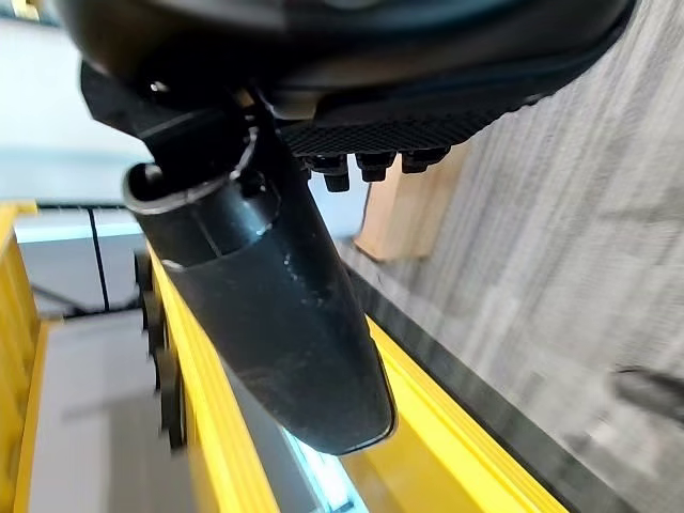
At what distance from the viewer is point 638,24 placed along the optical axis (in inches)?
20.05

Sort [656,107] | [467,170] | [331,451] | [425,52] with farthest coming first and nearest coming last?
1. [467,170]
2. [656,107]
3. [331,451]
4. [425,52]

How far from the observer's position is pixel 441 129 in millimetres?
66

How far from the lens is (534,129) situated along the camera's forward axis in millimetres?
659

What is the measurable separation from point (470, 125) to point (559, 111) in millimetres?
734

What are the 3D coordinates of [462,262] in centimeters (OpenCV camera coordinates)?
(30.6, -1.1, 81.2)

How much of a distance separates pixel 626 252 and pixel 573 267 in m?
0.085

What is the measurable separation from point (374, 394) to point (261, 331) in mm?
36

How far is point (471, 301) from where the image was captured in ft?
2.607

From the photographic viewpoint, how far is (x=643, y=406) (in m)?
0.529

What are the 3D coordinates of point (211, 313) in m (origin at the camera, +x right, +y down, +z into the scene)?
(-0.027, 0.010, 0.068)

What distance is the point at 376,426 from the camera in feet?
0.287

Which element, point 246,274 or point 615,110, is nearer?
point 246,274

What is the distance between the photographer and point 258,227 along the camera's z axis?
59 millimetres

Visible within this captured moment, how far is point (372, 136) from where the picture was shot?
0.068 meters

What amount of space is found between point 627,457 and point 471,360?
321 mm

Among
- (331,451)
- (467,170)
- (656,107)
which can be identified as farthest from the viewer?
(467,170)

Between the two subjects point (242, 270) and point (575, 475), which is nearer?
point (242, 270)

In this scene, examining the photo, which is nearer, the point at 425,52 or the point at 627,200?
the point at 425,52

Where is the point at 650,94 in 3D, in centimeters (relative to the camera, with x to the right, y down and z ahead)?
(49.8, -27.7, 50.9)

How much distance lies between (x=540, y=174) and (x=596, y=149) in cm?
9.8

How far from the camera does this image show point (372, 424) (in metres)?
0.086

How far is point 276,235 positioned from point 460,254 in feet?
2.688
